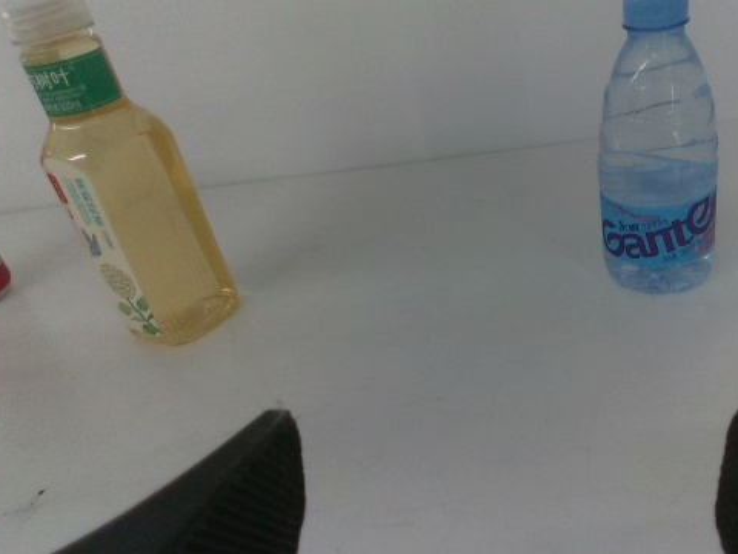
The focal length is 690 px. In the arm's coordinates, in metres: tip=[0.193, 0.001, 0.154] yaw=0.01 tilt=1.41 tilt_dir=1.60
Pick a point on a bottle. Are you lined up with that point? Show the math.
Bottle: at (113, 162)
Where the gripper would land if lowered vertically: below the picture
Offset right in the picture ≈ -0.203 m
Offset up in the picture ≈ 0.267 m
Picture right, in the arm's axes = (cos(yaw), sin(yaw)) = (cos(0.01), sin(0.01)) = (1.000, 0.010)
Picture up, in the arm's axes = (-sin(yaw), cos(yaw)) = (-0.010, 1.000)
Move = offset right × picture right + offset up × picture up = -0.203 × (1.000, 0.010) + 0.267 × (-0.010, 1.000) = (-0.206, 0.265) m
Goal = tip + move = (0.193, 0.001) + (-0.206, 0.265) = (-0.013, 0.266) m
Length of the move = √((-0.206)² + 0.265²) = 0.336 m
Lined up (within 0.02 m)? 0.336 ≥ 0.02, so no
